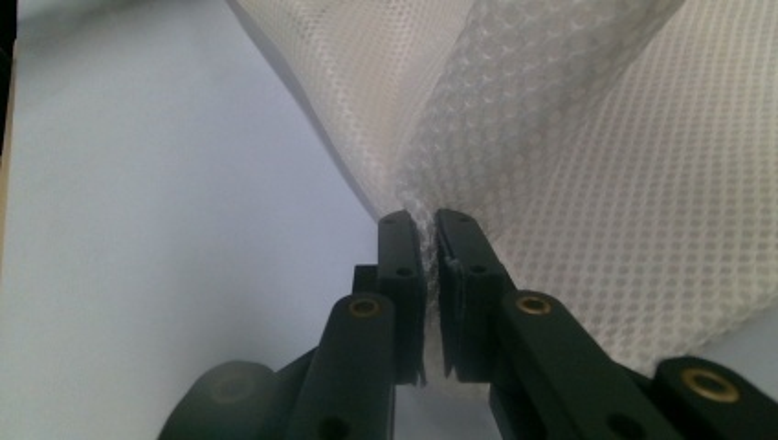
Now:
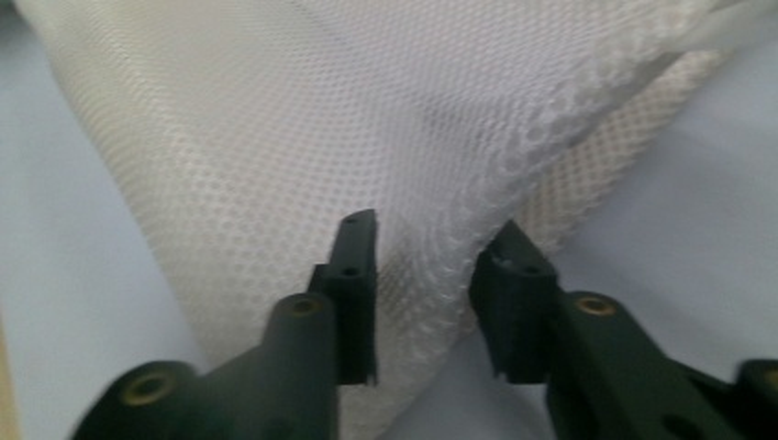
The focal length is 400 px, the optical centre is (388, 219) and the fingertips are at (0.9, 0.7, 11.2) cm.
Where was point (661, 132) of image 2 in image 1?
[766, 315]
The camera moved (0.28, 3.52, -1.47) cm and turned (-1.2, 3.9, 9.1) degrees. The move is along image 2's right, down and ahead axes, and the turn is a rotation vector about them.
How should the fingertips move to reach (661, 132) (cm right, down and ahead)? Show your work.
Match in image 1: (766, 315)
Lens distortion: small
Without the rotation = (766, 315) rotated by (1.2, -3.9, -9.1) degrees = (725, 246)
Disparity in y = 246 - 132 = 114 px
Pixels from centre = 246 - 219 = 27 px
Depth = (focal length × move down - pixels from centre × move ahead) / disparity = (400 × 3.52 - 27 × (-1.47)) / 114 = (1408 - (-39.69)) / 114 = 1447.69 / 114 = 12.7 cm
Right of the camera = (x - centre x) × depth / focal length = (661 - 388) × 12.7 / 400 = 8.7 cm
Down from the camera = (y - centre y) × depth / focal length = (132 - 219) × 12.7 / 400 = -2.8 cm
From the fingertips = (right, down, depth) - fingertips = (8.7, -2.8, 12.7) - (0.9, 0.7, 11.2) = (7.8, -3.5, 1.5) cm
Would the fingertips close on that exact spot? no
